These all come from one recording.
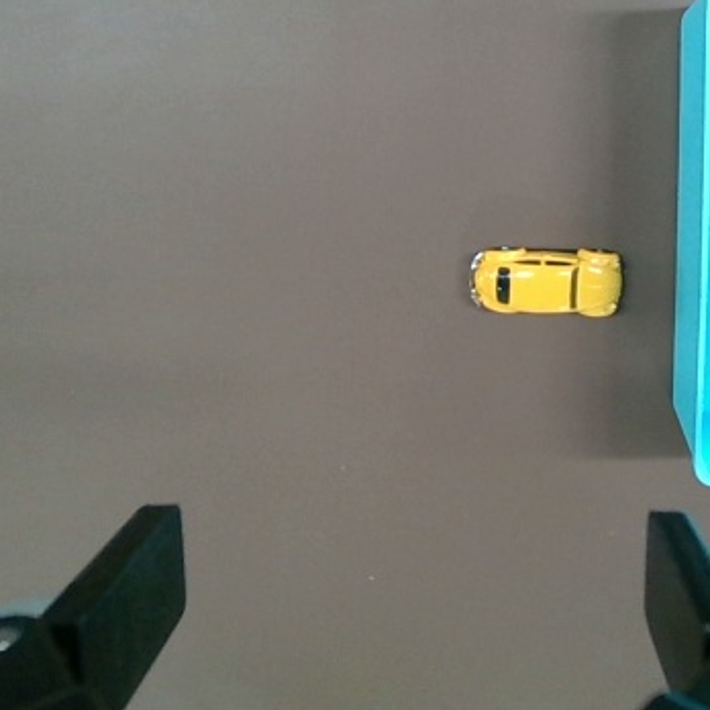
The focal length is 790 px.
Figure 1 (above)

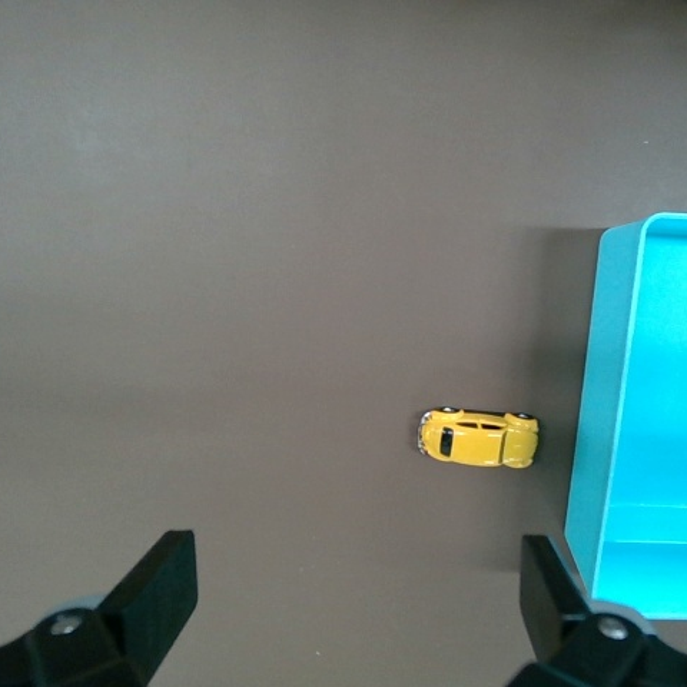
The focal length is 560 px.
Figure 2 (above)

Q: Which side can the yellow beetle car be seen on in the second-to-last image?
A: right
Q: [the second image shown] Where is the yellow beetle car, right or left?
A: right
